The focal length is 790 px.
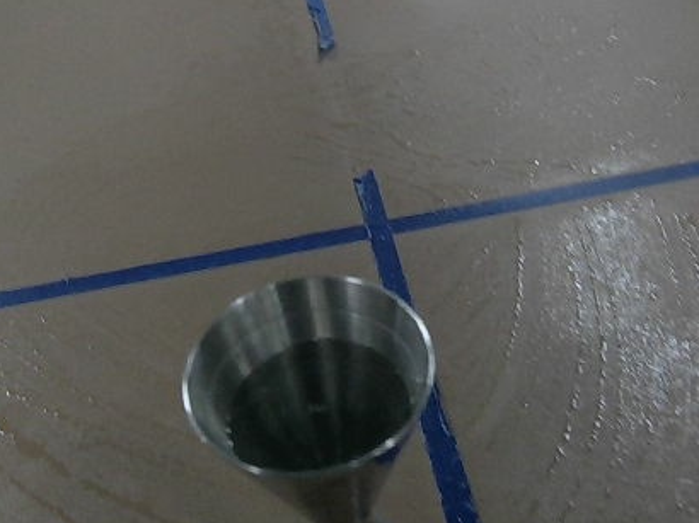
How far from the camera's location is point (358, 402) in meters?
0.17

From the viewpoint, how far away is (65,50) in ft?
1.59

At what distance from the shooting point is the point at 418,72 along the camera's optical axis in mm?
432

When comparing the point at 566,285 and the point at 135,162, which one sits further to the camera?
the point at 135,162

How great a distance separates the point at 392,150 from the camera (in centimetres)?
38.4

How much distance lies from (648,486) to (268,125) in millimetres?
256

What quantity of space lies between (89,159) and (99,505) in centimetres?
19.9

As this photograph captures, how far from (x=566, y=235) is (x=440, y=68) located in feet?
0.47

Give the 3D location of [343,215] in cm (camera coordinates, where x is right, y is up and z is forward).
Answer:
(-0.3, 2.0, 35.4)

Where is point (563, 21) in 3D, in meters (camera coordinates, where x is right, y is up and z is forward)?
(0.122, 0.137, 0.454)

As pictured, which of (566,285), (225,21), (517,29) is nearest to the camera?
(566,285)

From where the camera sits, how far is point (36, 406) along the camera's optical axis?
296mm

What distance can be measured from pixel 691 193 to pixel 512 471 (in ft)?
0.53

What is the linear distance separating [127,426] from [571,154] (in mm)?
230

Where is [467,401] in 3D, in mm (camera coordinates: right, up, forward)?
(42, -49, 277)

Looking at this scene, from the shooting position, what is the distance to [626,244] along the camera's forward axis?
1.064ft

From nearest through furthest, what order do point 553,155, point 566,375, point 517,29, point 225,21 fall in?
point 566,375 → point 553,155 → point 517,29 → point 225,21

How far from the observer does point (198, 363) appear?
15.6cm

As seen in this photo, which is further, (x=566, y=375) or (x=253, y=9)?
(x=253, y=9)

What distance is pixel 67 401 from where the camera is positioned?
0.30 meters

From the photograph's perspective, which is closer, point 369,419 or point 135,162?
point 369,419

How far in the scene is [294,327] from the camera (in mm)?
170

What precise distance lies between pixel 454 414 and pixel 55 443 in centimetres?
14.2
